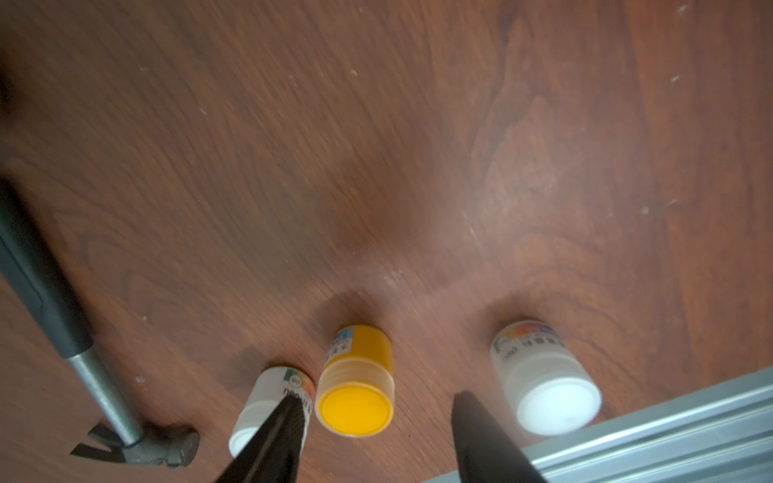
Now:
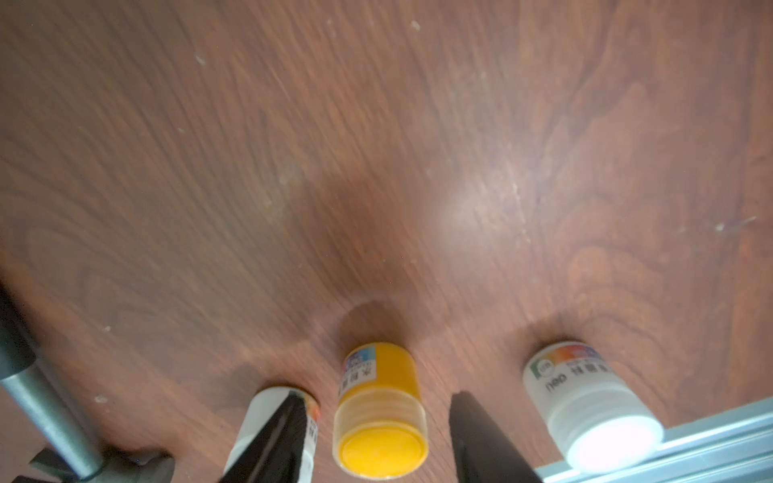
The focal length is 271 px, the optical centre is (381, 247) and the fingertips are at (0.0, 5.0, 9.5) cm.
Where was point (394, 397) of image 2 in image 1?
[365, 365]
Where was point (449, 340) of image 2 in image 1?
[418, 322]
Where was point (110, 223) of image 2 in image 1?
[145, 234]
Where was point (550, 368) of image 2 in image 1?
[507, 343]
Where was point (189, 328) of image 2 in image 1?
[205, 316]
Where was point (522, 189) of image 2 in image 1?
[459, 189]
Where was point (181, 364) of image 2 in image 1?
[201, 348]
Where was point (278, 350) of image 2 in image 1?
[276, 334]
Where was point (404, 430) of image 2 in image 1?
[372, 390]
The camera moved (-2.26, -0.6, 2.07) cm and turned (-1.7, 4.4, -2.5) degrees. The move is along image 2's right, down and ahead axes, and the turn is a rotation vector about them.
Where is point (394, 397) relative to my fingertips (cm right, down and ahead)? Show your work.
Same point in image 1: (365, 365)
Lens distortion: small
Without the rotation = (365, 365) rotated by (1.7, -4.4, 2.5) degrees = (339, 355)
Parallax in x = 339 − 394 = -55 px
Pixels from centre = 339 − 381 = -42 px
Depth = (focal length × move right − pixels from centre × move ahead) ÷ parallax = (271 × (-2.26) − (-42) × 2.07) ÷ (-55) = (-612.46 − (-86.94)) ÷ (-55) = -525.52 ÷ (-55) = 9.6 cm
Right of the camera ≈ 0.5 cm
Down from the camera ≈ 5.0 cm
Offset = (right, down, depth) − fingertips = (0.5, 5.0, 9.6) − (0.0, 5.0, 9.5) = (0.5, 0.0, 0.1) cm
Between the fingers? yes
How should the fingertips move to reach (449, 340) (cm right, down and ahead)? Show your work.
Same point in image 1: (418, 322)
Lens distortion: small
Without the rotation = (418, 322) rotated by (1.7, -4.4, 2.5) degrees = (394, 314)
Parallax in x = 394 − 449 = -55 px
Pixels from centre = 394 − 381 = 13 px
Depth = (focal length × move right − pixels from centre × move ahead) ÷ parallax = (271 × (-2.26) − 13 × 2.07) ÷ (-55) = (-612.46 − 26.91) ÷ (-55) = -639.37 ÷ (-55) = 11.6 cm
Right of the camera ≈ 2.9 cm
Down from the camera ≈ 3.7 cm
Offset = (right, down, depth) − fingertips = (2.9, 3.7, 11.6) − (0.0, 5.0, 9.5) = (2.9, -1.3, 2.1) cm
Between the fingers? no
